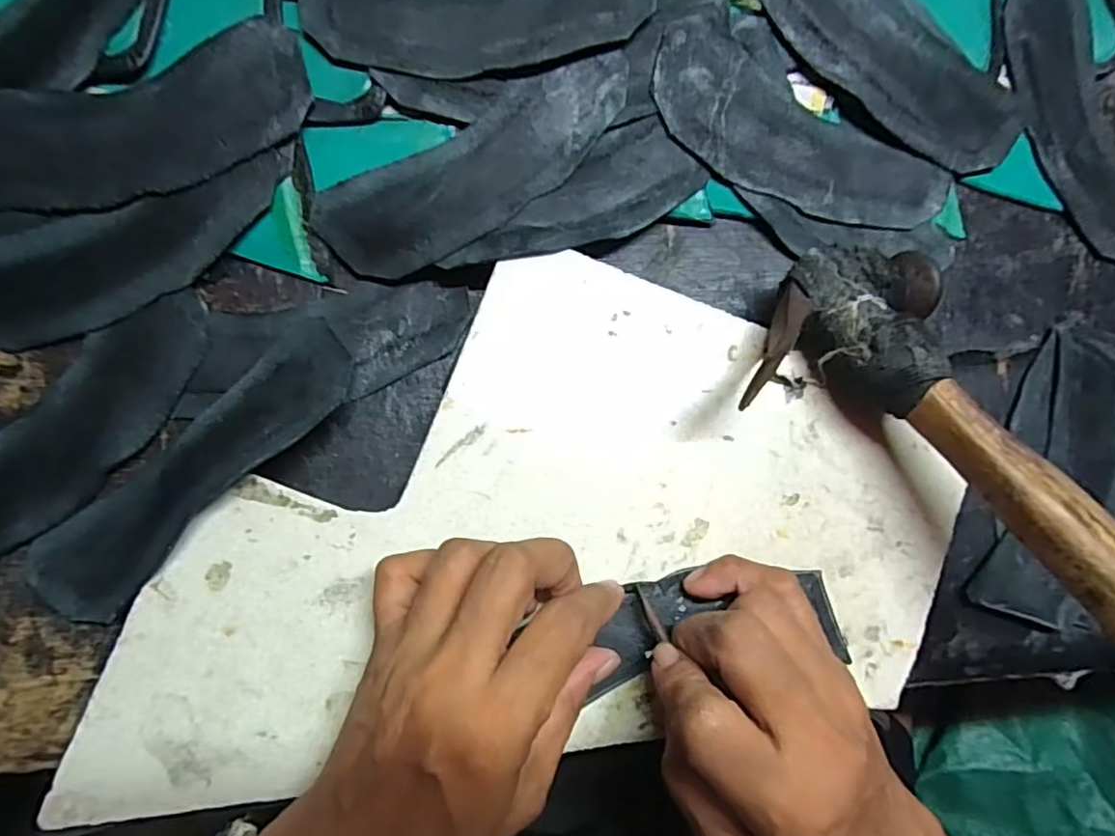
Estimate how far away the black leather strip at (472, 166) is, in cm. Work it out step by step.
Edges: (322, 242), (628, 78)
Actual size ≈ 15.2 cm
Size in pixels = √((628 - 322)² + (242 - 78)²) = 347 px
Focal length ≈ 610 px
Distance = focal length · actual size / size in pixels = 610 · 15.2 / 347 = 26.7 cm
